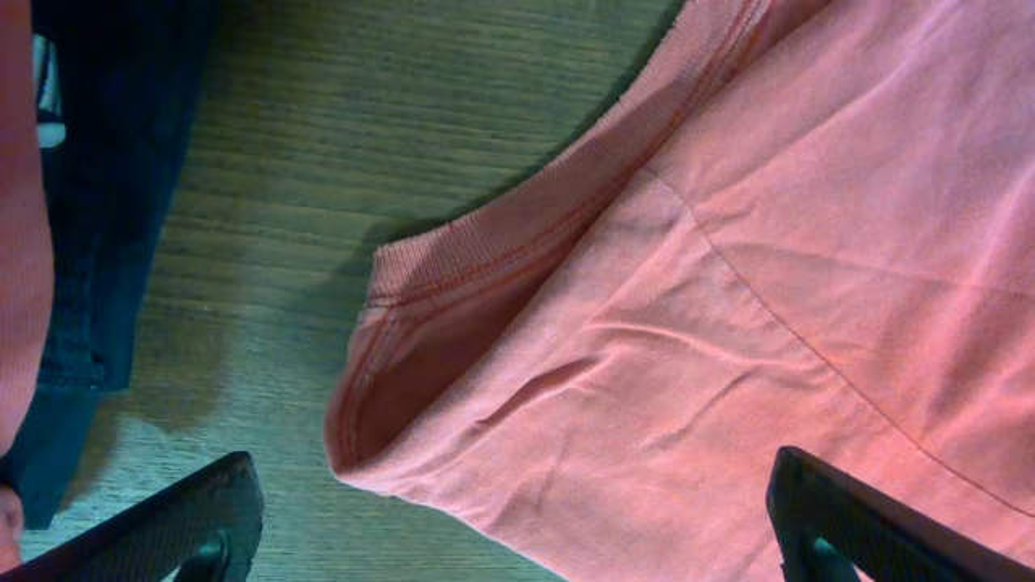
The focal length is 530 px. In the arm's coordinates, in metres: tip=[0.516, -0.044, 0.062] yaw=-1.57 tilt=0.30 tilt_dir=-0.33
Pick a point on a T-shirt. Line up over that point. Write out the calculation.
T-shirt: pixel (741, 290)
Where the gripper would land: (493, 371)
Error right in the image ≈ 0.078 m
Error up in the image ≈ 0.024 m
Image right, in the arm's axes = (cos(yaw), sin(yaw)) = (cos(-1.57), sin(-1.57)) = (0.001, -1.000)
Image up, in the arm's axes = (-sin(yaw), cos(yaw)) = (1.000, 0.001)
Move = error right × image right + error up × image up = 0.078 × (0.001, -1.000) + 0.024 × (1.000, 0.001) = (0.024, -0.078) m
Target = tip + move = (0.516, -0.044) + (0.024, -0.078) = (0.540, -0.122) m
Distance to move = √(0.024² + (-0.078)²) = 0.082 m
Already lined up (within 0.02 m)? 0.082 ≥ 0.02, so no
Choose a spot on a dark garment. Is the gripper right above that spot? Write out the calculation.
Dark garment: pixel (131, 41)
Where the gripper would land: (493, 371)
Error right in the image ≈ -0.079 m
Error up in the image ≈ 0.083 m
Image right, in the arm's axes = (cos(yaw), sin(yaw)) = (cos(-1.57), sin(-1.57)) = (0.001, -1.000)
Image up, in the arm's axes = (-sin(yaw), cos(yaw)) = (1.000, 0.001)
Move = error right × image right + error up × image up = -0.079 × (0.001, -1.000) + 0.083 × (1.000, 0.001) = (0.083, 0.079) m
Target = tip + move = (0.516, -0.044) + (0.083, 0.079) = (0.599, 0.035) m
Distance to move = √(0.083² + 0.079²) = 0.115 m
Lined up (within 0.02 m)? 0.115 ≥ 0.02, so no
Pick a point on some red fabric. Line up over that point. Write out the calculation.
Red fabric: pixel (26, 259)
Where the gripper would land: (493, 371)
Error right in the image ≈ -0.093 m
Error up in the image ≈ 0.038 m
Image right, in the arm's axes = (cos(yaw), sin(yaw)) = (cos(-1.57), sin(-1.57)) = (0.001, -1.000)
Image up, in the arm's axes = (-sin(yaw), cos(yaw)) = (1.000, 0.001)
Move = error right × image right + error up × image up = -0.093 × (0.001, -1.000) + 0.038 × (1.000, 0.001) = (0.038, 0.093) m
Target = tip + move = (0.516, -0.044) + (0.038, 0.093) = (0.554, 0.049) m
Distance to move = √(0.038² + 0.093²) = 0.100 m
Already lined up (within 0.02 m)? 0.100 ≥ 0.02, so no
